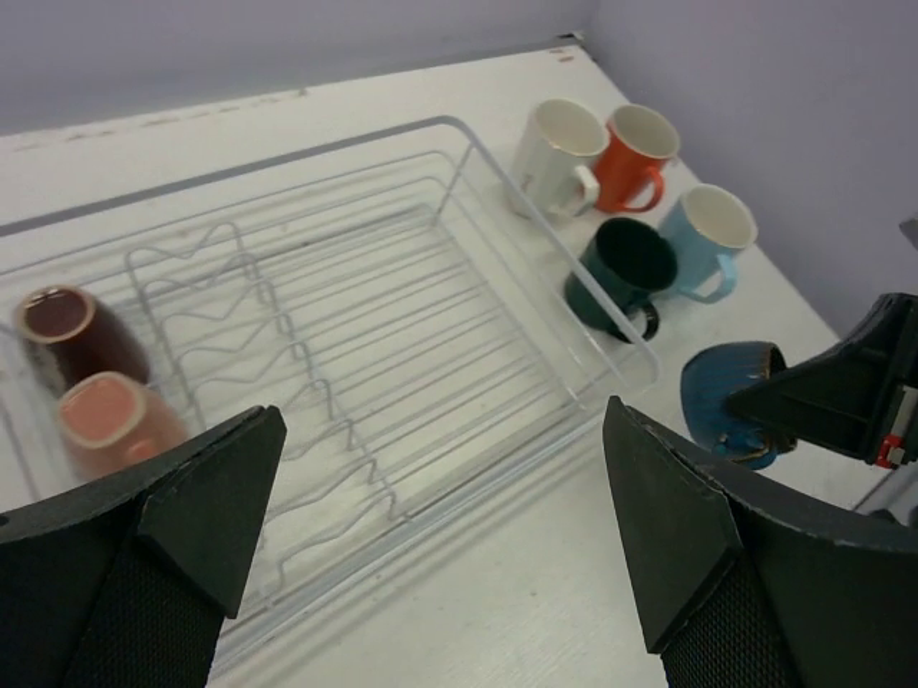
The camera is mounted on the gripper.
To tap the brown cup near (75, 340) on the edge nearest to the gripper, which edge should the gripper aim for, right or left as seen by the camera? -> Right.
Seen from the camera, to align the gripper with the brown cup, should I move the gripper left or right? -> Left.
